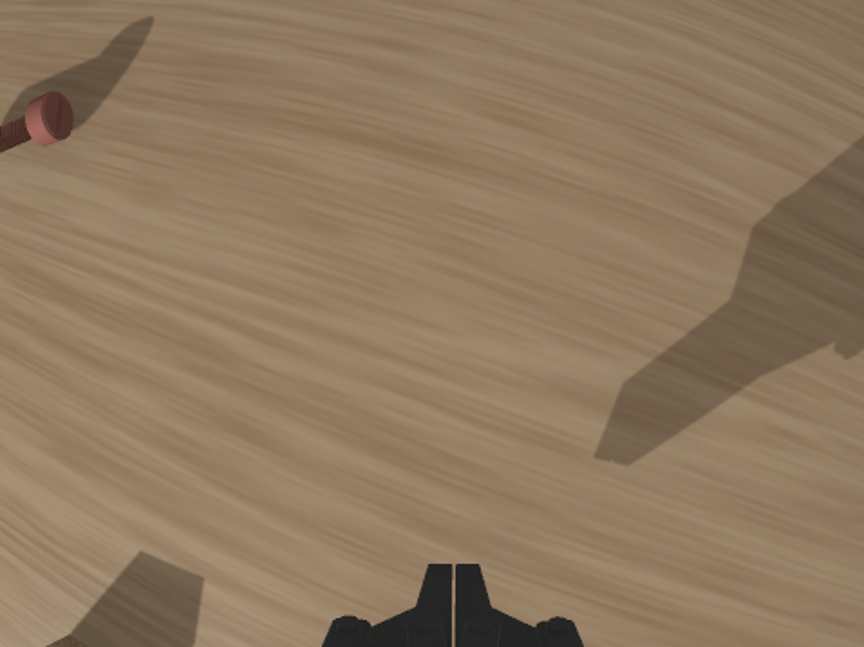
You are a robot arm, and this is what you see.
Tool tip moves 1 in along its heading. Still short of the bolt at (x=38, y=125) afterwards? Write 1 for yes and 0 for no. 1
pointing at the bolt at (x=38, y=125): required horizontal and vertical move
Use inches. Shift 5.7 in to the left and 4.9 in up.
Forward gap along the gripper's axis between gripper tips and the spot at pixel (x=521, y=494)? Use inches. Something like 1.0 in.
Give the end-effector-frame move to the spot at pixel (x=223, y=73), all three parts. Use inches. You'd move 3.0 in to the left, 5.4 in up and 2.8 in forward.
